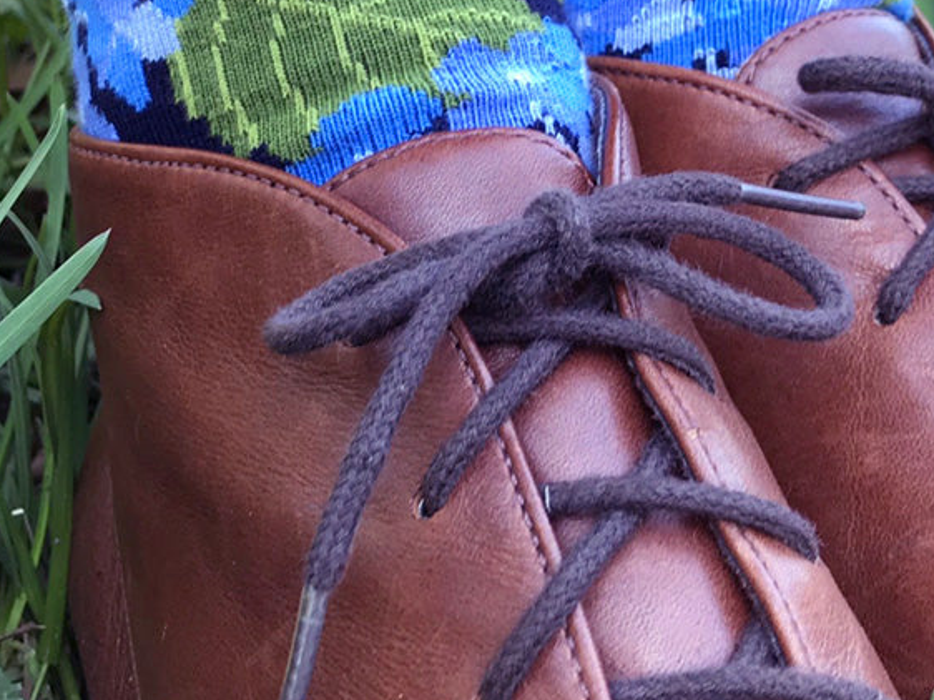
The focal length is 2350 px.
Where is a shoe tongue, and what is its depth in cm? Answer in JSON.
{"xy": [459, 180], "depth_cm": 36.2}
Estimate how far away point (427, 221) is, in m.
0.36
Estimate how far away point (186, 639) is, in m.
0.36
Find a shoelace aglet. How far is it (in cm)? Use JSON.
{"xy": [299, 662], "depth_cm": 33.4}
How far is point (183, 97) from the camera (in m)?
0.38
